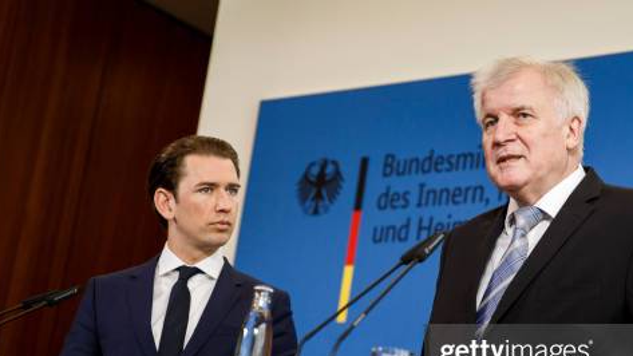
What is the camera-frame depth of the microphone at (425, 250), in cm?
239.0
